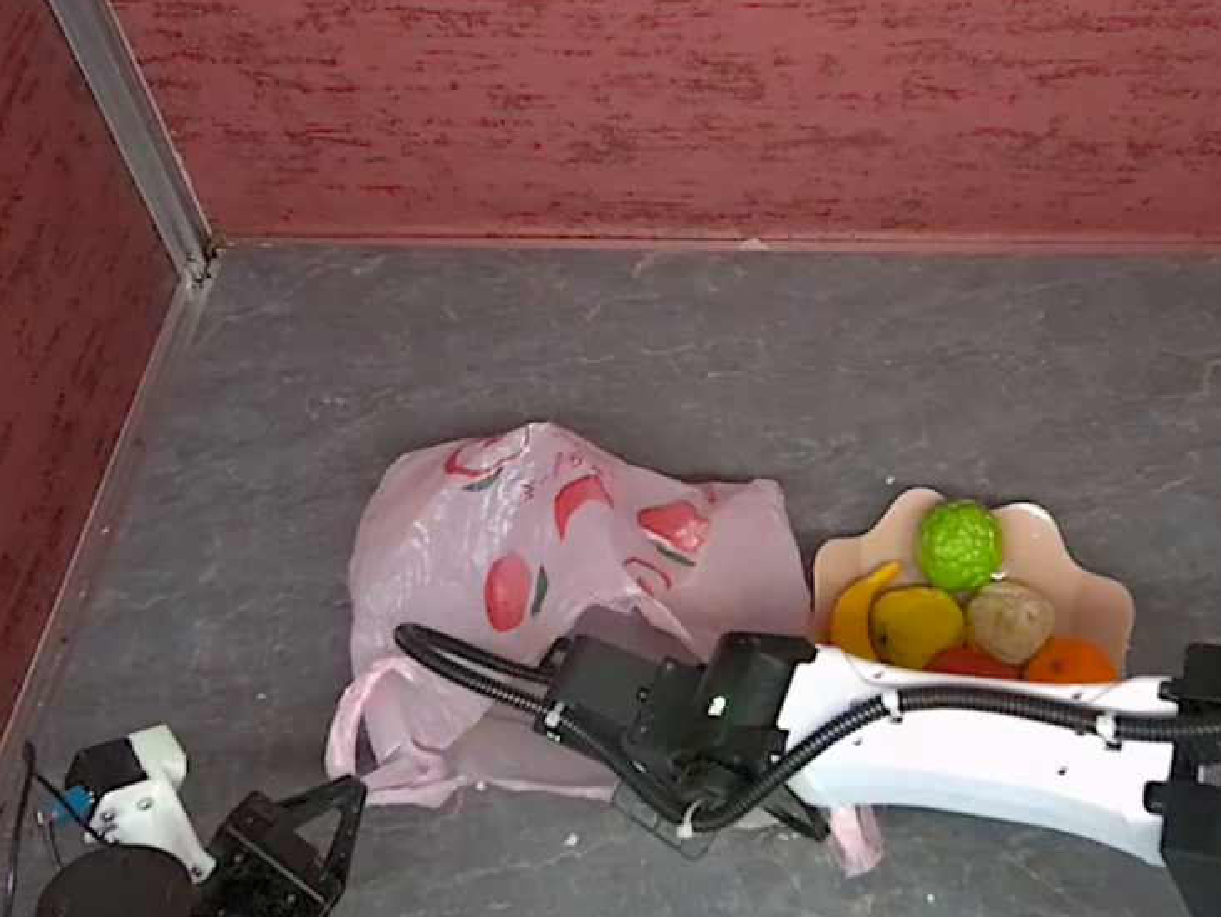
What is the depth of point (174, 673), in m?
0.945
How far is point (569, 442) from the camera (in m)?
0.851
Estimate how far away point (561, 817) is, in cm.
87.4
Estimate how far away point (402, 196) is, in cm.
122.6
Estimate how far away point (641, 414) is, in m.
1.117
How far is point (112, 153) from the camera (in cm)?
113.7
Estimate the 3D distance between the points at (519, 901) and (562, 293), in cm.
57.4
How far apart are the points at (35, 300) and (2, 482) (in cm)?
15.3
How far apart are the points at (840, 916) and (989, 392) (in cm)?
49.2
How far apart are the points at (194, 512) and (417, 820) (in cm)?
34.8
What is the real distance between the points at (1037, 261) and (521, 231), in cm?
53.4
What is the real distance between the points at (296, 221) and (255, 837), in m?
0.816
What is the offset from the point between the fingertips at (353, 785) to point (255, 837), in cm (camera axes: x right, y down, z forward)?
-1.4, -1.3, -10.8
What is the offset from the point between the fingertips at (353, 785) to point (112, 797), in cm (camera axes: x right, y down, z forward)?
-9.2, -2.5, -8.9
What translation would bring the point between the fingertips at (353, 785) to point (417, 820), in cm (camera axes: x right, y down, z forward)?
-1.1, 9.1, 18.7
